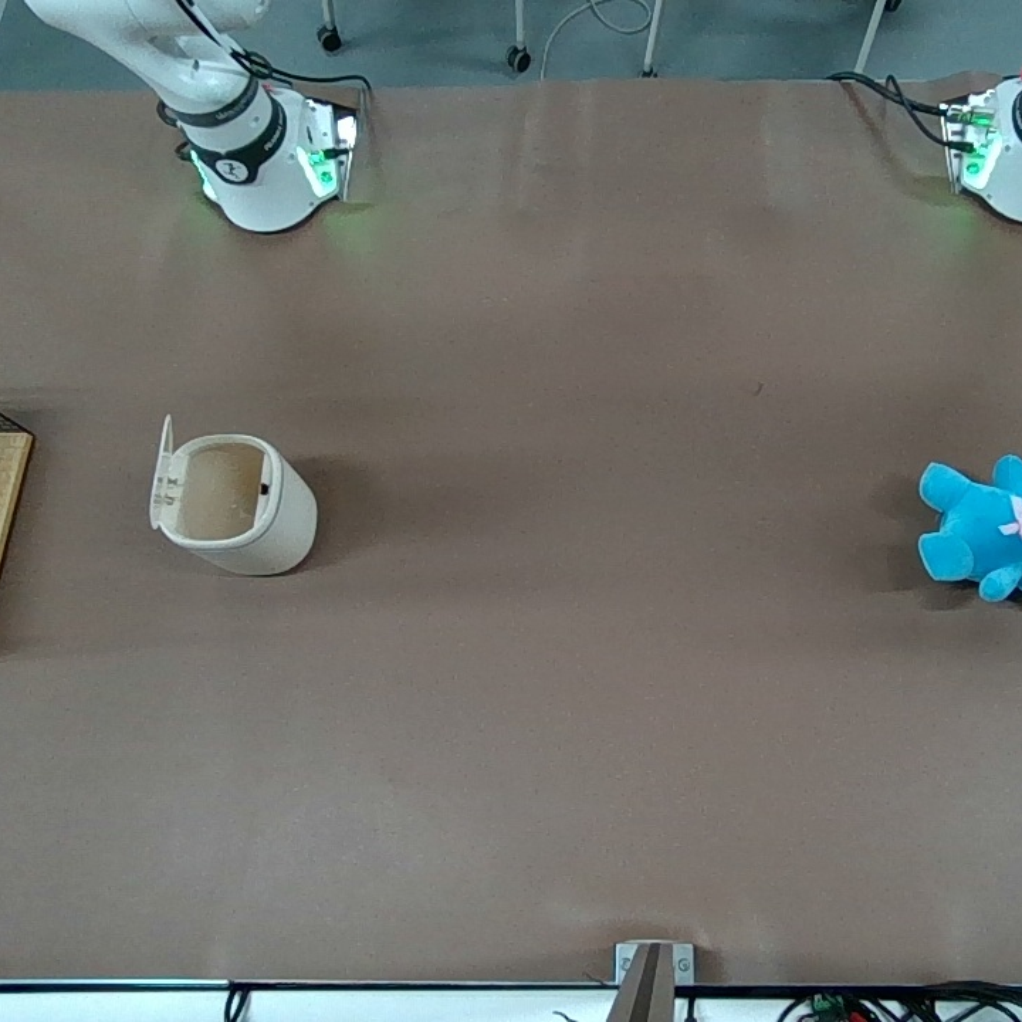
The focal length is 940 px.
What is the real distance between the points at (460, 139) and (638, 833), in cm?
97.6
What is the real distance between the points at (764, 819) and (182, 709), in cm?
66.7
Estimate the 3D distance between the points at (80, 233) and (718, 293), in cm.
89.0
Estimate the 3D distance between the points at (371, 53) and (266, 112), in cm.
147.9
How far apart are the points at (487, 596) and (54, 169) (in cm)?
91.8
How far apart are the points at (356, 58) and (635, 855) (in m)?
2.240
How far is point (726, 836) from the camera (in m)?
1.005
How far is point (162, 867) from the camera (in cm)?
100.6
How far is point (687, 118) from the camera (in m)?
1.340
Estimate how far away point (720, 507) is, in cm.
114.0
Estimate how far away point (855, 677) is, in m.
1.062
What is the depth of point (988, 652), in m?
1.065
